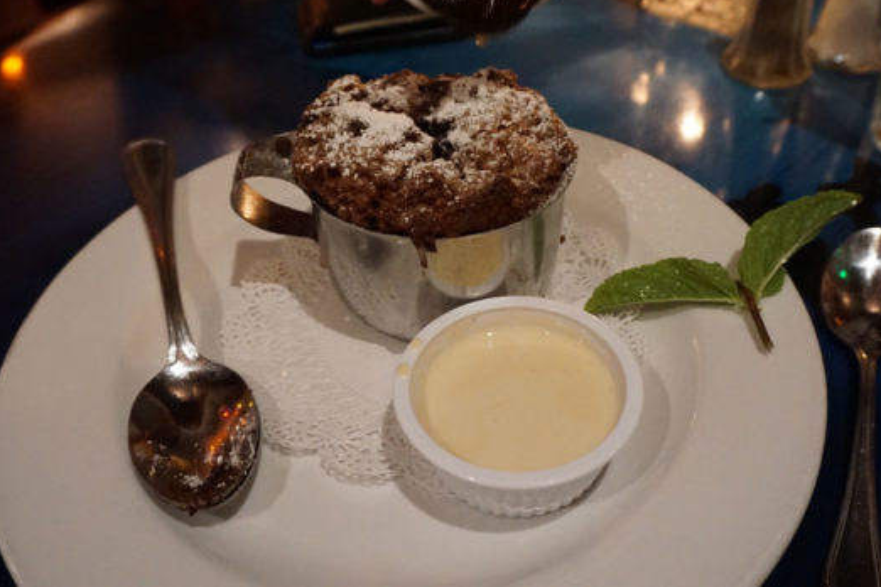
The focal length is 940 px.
depth reading for the metal spoon at x=189, y=387 (mm)	282
distance from camera to the white paper doily at x=353, y=358 (mm)	306
sensor-to-mint sprig at x=714, y=275 distance (mm)	299
the chocolate bread pudding soufflé at x=431, y=154 camera range (mm)	292
